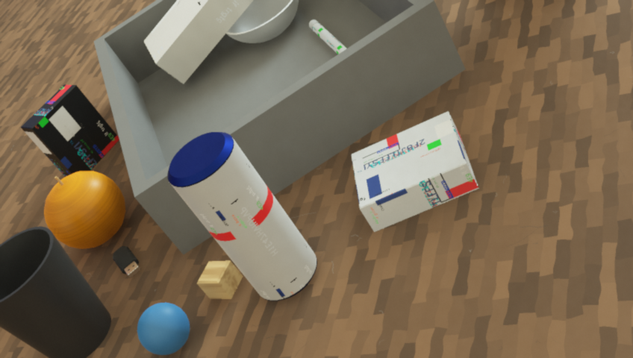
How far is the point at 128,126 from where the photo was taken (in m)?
0.79

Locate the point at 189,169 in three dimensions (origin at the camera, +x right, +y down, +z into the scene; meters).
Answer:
(-0.086, -0.006, 0.552)

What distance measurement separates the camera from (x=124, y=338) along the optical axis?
67.9cm

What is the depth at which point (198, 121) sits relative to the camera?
35.08 inches

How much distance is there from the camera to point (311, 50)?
886 millimetres

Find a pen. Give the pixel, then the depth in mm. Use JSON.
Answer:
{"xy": [327, 36], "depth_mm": 867}

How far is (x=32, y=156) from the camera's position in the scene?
104.1 cm

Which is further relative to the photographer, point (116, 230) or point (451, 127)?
point (116, 230)

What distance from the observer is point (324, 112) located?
70.3cm

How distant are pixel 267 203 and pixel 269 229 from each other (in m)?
0.02

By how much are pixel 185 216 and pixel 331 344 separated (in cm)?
20.7

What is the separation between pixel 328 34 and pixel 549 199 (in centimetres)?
37.7

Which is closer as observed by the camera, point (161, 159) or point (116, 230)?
point (116, 230)

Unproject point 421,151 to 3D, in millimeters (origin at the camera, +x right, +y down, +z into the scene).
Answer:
(80, -21, 625)

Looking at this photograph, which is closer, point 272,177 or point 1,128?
point 272,177

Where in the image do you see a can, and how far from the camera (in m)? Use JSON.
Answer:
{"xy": [242, 215], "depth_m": 0.565}

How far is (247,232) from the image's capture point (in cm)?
57.3

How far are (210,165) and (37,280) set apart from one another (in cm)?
18.9

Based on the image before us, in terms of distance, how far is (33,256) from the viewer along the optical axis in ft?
2.29
